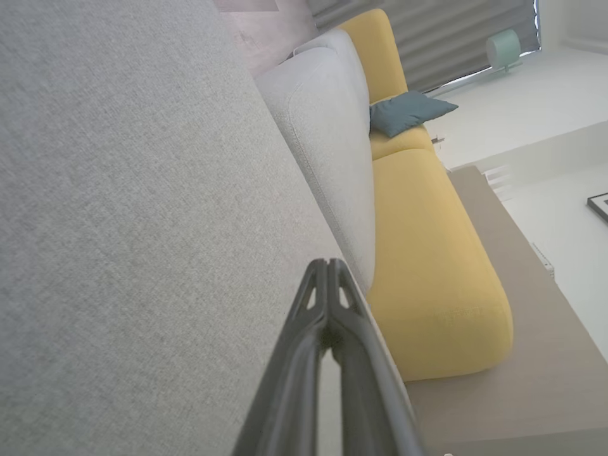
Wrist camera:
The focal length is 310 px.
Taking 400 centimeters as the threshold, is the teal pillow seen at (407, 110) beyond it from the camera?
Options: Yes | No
No

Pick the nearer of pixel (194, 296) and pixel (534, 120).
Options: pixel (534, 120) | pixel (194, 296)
pixel (194, 296)

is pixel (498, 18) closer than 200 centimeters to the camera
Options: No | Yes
No

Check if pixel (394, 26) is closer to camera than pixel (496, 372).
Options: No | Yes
No

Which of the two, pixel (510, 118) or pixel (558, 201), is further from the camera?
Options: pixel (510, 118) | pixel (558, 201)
pixel (510, 118)

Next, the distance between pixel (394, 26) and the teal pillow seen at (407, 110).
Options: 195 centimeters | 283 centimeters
195 centimeters

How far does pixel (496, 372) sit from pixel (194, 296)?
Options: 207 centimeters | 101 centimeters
101 centimeters

